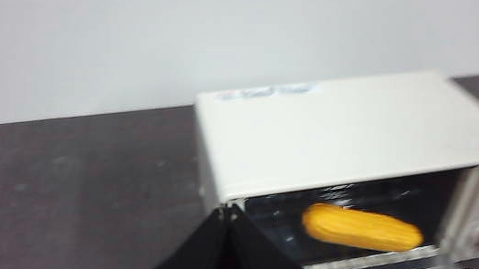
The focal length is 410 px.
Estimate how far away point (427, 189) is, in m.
0.51
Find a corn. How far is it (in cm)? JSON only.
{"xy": [361, 228], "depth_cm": 47.7}
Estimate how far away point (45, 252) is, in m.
0.59
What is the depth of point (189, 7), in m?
0.79
